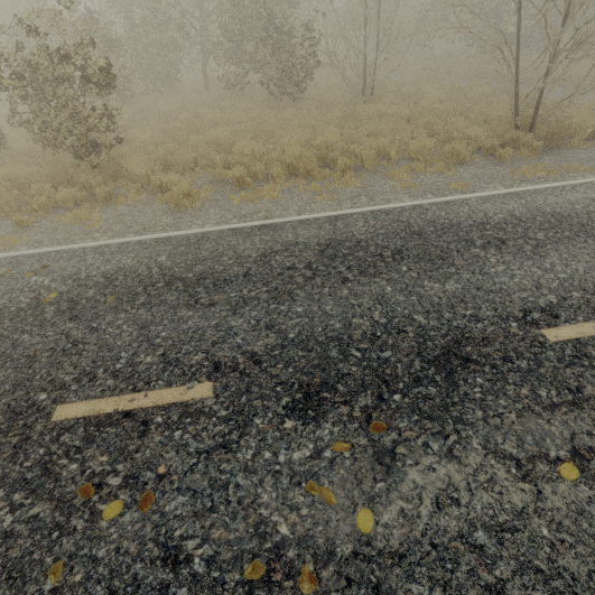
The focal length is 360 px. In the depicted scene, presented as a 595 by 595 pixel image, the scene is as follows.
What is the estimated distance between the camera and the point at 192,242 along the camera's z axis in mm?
5948

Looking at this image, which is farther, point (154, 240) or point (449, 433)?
point (154, 240)

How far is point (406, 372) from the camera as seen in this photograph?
3.64 metres

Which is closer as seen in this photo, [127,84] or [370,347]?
[370,347]

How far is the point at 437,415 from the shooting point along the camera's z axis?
10.8 feet

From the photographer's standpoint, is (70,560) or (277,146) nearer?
(70,560)

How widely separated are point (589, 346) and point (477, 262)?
162 cm

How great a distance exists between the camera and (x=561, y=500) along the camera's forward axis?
9.09 ft

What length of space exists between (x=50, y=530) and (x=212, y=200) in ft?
21.0

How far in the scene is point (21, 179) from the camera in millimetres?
8840

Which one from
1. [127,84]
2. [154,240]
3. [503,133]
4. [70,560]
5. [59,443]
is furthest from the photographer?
[127,84]

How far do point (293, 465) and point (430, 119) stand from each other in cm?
1104

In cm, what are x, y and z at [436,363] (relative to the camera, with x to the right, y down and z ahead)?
(137, 64, 371)

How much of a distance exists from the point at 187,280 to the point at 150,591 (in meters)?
3.43

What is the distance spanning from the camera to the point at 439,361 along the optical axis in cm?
373

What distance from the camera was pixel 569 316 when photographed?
4.16 meters

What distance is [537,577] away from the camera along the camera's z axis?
2454 millimetres

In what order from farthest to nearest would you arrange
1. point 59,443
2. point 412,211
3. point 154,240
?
point 412,211 → point 154,240 → point 59,443

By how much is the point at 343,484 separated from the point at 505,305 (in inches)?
113

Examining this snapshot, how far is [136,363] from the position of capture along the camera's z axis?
3.82 metres

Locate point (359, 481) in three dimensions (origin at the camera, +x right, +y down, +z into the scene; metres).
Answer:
(0.46, 1.39, 2.88)

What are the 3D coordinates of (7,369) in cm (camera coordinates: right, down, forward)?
(-319, 78, 381)

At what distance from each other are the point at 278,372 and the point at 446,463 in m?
1.62
